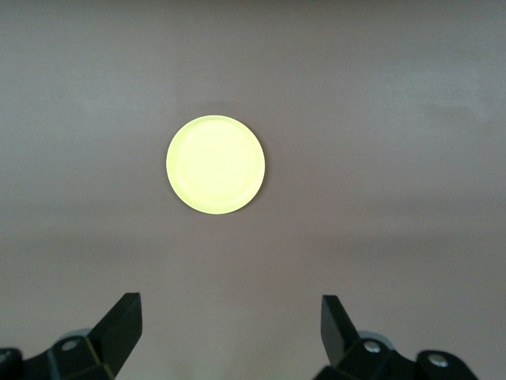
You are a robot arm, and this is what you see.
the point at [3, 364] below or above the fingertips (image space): below
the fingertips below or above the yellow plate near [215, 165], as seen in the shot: below
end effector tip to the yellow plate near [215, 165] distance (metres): 0.442
